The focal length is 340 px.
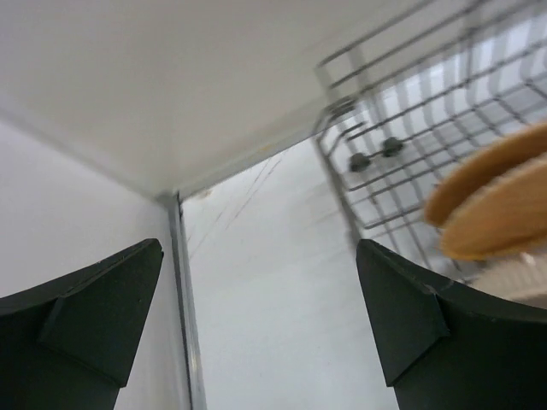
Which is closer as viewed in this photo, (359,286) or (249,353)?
(359,286)

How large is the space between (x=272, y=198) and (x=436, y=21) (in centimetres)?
35.8

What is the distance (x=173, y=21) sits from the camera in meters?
0.406

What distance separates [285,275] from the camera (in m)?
0.522

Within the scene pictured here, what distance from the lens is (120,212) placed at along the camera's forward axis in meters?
0.597

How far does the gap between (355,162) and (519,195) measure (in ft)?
0.912

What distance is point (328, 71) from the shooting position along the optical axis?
50.9cm

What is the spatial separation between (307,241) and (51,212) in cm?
37.5

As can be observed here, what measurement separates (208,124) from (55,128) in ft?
0.780

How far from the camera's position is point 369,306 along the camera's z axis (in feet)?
0.422

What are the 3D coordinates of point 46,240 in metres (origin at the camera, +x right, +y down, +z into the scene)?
(-0.309, 0.042, 0.447)

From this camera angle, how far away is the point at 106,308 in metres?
0.098

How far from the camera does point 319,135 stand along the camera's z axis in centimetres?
58.9

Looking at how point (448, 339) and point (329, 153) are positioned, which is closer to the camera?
point (448, 339)

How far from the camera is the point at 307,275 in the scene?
1.662 ft

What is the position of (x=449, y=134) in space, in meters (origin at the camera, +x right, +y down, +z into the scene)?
(0.254, -0.110, 0.486)

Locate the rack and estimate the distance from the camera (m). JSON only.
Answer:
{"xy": [402, 94], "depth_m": 0.542}

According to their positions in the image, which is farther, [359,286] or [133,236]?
[133,236]
